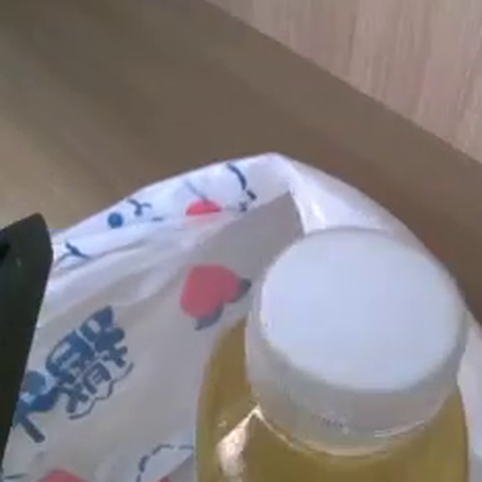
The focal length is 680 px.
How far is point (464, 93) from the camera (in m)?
0.42
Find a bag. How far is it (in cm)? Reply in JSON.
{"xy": [161, 260], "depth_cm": 25.4}
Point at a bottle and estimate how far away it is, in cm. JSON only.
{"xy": [330, 415], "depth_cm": 11.3}
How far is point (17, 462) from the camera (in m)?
0.25
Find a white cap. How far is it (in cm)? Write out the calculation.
Location: (357, 312)
Edges: (355, 229), (355, 452)
Apparent span = 452 − 229 = 223 px
Real span ≈ 4.1 cm
Distance from the camera = focal length × real span ÷ apparent span = 680 × 4.1 ÷ 223 = 12.5 cm
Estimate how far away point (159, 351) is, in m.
0.28
